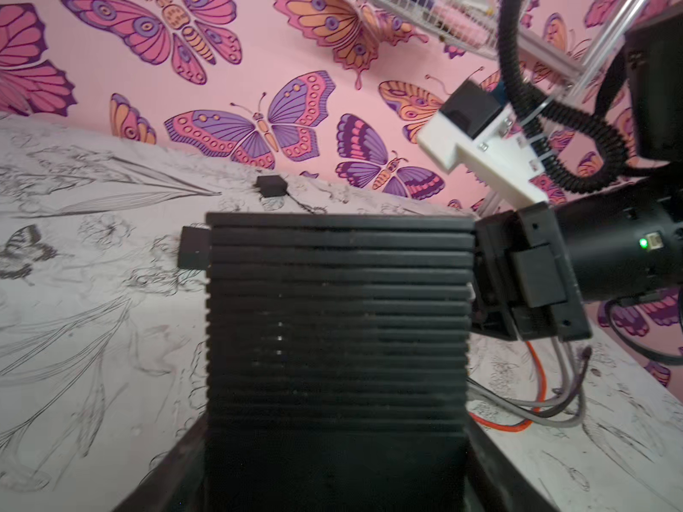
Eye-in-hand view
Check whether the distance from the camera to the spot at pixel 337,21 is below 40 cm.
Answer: No
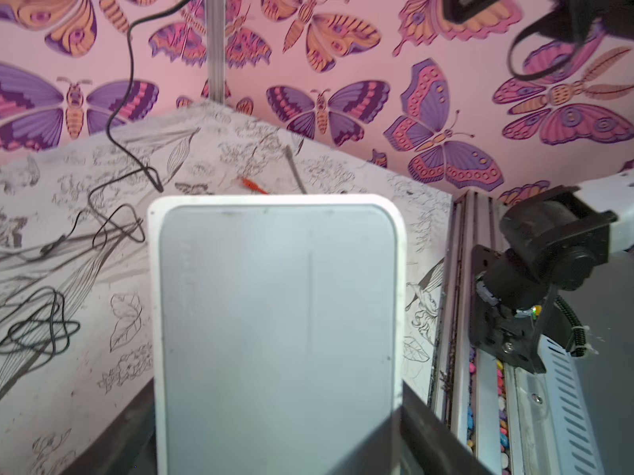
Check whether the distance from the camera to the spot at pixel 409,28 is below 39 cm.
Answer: No
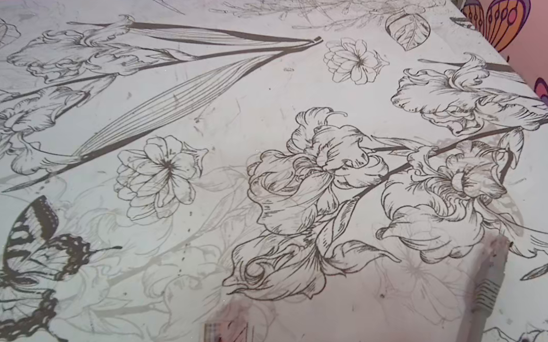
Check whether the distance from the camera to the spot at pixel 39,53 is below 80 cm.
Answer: Yes
